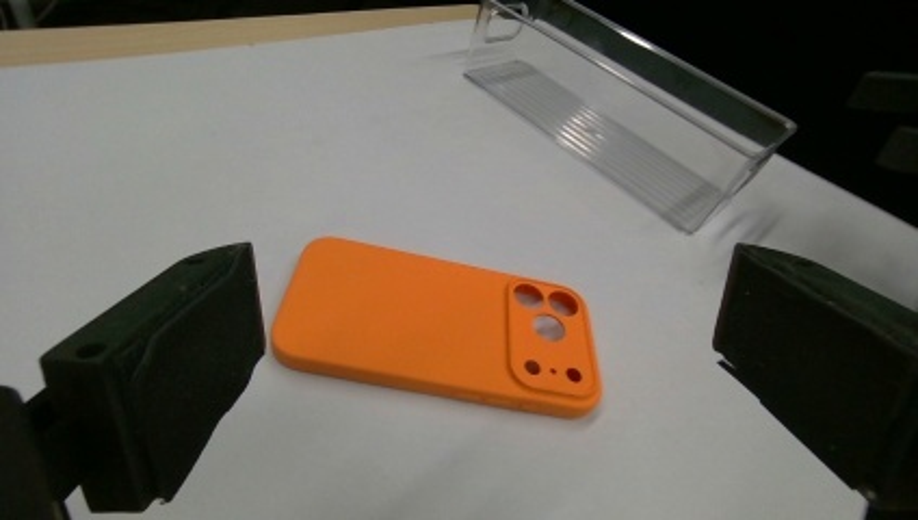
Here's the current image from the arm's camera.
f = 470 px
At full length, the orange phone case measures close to 14.9 cm.
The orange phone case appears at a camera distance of 22.3 cm.
